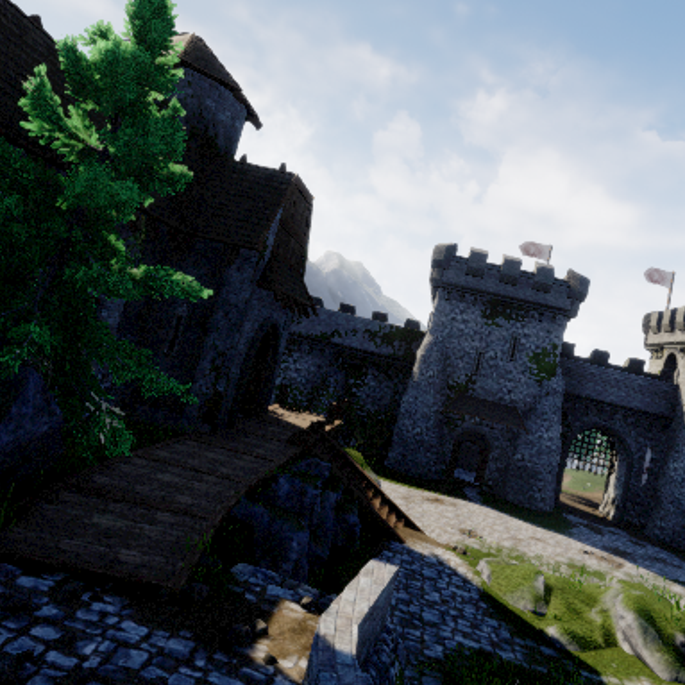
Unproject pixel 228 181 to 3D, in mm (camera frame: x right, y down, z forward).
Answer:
(-3927, -5689, 19854)

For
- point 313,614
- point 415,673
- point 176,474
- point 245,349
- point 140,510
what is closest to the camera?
point 313,614

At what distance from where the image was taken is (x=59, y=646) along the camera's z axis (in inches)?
263

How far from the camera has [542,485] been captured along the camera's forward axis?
134ft

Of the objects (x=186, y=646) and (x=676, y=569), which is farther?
(x=676, y=569)

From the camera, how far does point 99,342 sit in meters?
9.53

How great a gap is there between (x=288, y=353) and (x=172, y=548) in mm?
38361

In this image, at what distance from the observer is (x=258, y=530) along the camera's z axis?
12666 millimetres

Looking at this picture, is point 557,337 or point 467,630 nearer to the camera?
point 467,630

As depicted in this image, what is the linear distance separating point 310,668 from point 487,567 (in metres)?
13.0

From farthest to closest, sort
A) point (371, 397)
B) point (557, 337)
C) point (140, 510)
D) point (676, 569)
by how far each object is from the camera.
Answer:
point (371, 397) → point (557, 337) → point (676, 569) → point (140, 510)

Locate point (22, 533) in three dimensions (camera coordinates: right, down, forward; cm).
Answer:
(-444, 261, 896)

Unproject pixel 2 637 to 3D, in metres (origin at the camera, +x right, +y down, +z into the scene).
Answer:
(-3.41, 2.94, 6.65)

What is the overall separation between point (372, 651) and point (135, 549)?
374cm

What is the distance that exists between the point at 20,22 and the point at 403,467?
3545 cm

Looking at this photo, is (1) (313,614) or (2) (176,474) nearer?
(1) (313,614)

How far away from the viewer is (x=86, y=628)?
7092 mm

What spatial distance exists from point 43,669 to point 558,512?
41.1 metres

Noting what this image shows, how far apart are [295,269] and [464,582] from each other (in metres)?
12.7

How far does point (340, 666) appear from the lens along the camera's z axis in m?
6.16

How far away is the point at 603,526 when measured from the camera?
40507 mm

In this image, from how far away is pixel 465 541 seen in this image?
28094mm

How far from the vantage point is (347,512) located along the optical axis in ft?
54.6
